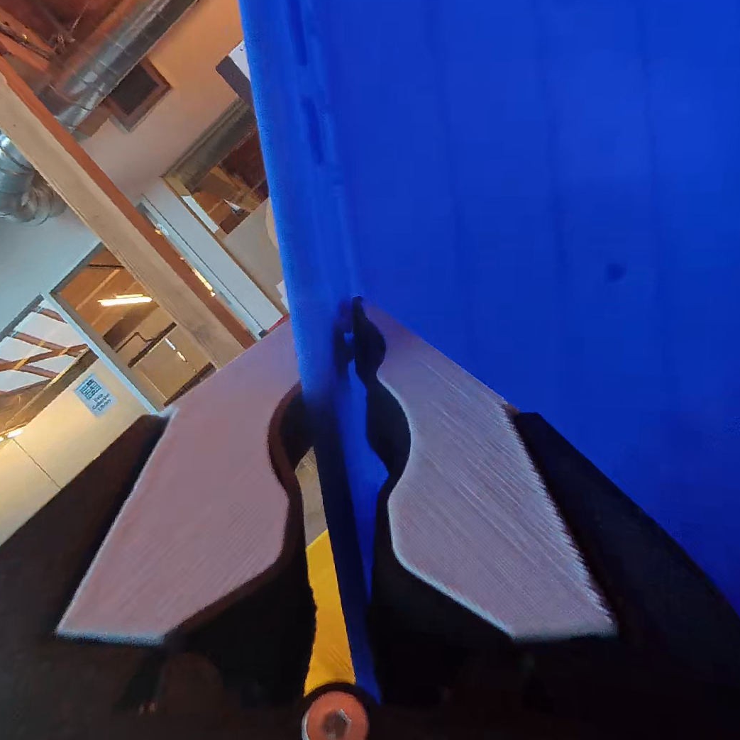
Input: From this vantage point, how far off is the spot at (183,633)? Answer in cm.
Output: 6.3
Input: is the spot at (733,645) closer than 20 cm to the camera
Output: Yes
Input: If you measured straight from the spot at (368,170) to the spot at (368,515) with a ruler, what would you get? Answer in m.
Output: 0.122
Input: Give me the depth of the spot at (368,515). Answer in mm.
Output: 127
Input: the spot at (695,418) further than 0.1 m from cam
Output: Yes
